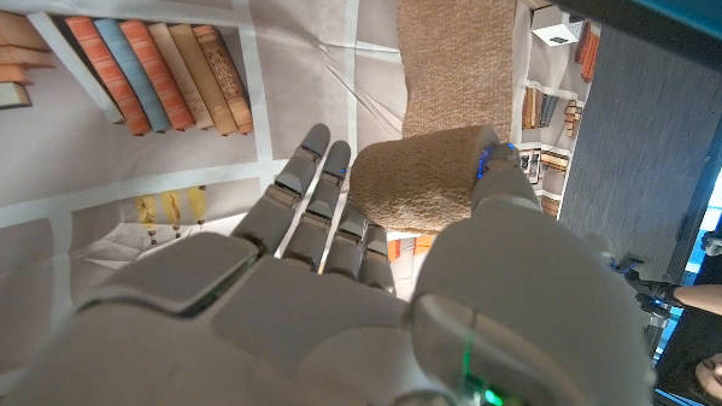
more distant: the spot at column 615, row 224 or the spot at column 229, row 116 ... The spot at column 615, row 224.
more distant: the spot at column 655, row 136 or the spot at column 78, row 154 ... The spot at column 655, row 136.
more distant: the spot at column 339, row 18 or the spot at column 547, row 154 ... The spot at column 547, row 154.
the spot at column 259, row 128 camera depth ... 0.32 meters.
